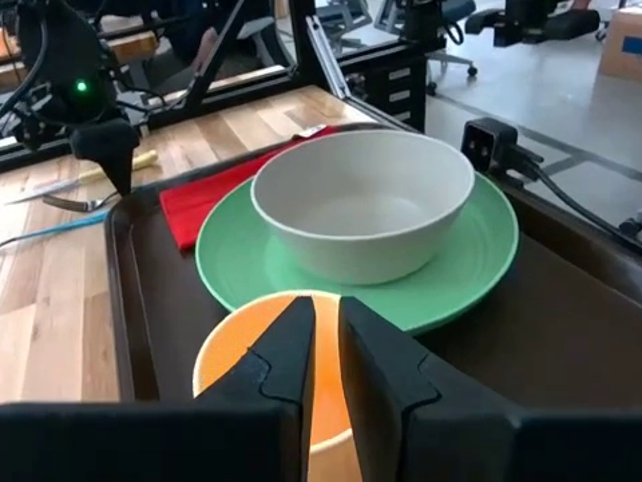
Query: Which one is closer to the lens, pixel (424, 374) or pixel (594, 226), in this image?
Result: Pixel (424, 374)
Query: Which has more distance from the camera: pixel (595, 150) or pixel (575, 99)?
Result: Pixel (575, 99)
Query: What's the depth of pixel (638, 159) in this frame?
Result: About 2.16 meters
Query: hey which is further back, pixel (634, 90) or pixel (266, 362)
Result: Pixel (634, 90)
